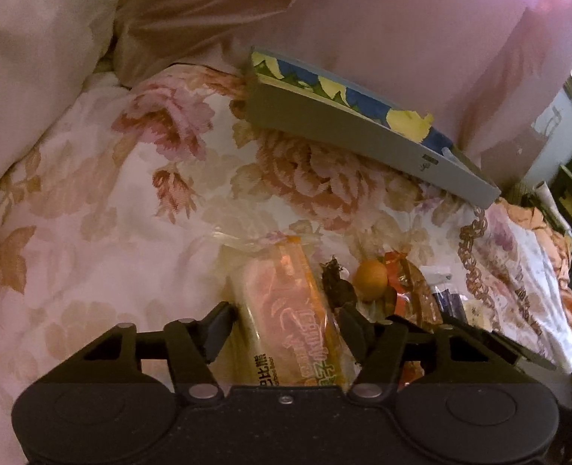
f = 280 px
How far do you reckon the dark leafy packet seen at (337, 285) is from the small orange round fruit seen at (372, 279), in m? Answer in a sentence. The real-world distance between the dark leafy packet seen at (337, 285) and the small orange round fruit seen at (372, 279) is approximately 0.039 meters.
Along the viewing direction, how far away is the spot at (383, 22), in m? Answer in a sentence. From where the picture was taken, the spot at (383, 22) is about 0.387 meters away.
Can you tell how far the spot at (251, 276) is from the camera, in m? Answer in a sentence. The range from the camera to the spot at (251, 276) is 0.150 meters.
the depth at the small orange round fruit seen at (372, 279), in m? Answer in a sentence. The small orange round fruit seen at (372, 279) has a depth from the camera of 0.224 meters.
